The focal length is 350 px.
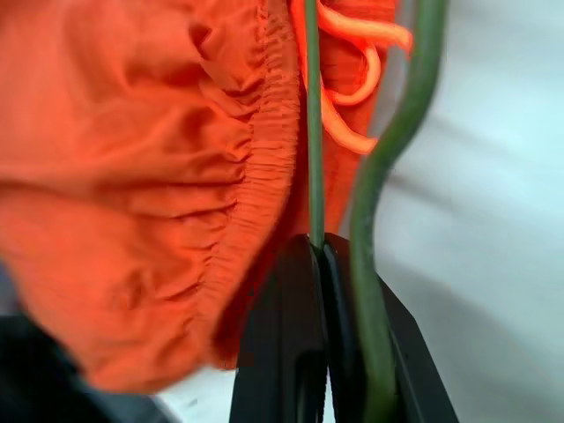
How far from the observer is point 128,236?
133 mm

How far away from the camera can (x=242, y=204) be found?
0.115 metres

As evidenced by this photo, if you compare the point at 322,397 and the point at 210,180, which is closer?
the point at 322,397

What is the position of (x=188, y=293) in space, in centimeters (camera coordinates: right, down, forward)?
(-3.2, 2.9, 12.2)

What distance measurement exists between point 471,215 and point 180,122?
0.368ft

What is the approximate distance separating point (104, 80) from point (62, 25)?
0.039m

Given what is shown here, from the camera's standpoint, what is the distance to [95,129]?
0.140 meters

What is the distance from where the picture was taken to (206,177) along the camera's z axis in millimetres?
121

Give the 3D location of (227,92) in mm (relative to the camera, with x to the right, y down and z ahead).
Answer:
(-17, -41, 118)

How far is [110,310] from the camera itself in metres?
0.130

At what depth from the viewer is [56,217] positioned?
149mm

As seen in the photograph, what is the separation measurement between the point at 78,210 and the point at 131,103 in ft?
0.165

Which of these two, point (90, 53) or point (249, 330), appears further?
point (90, 53)

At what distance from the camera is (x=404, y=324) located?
0.068m

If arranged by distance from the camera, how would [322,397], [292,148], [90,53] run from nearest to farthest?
[322,397] → [292,148] → [90,53]

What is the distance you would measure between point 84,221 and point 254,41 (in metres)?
0.098

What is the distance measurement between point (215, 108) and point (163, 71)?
0.027 metres

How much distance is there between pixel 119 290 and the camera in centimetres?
12.8

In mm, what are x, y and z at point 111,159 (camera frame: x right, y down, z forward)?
(-65, -20, 133)

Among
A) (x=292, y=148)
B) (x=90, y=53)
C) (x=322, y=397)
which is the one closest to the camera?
(x=322, y=397)

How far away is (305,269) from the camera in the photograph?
0.074 metres

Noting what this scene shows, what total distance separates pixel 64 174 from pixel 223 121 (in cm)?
7.5
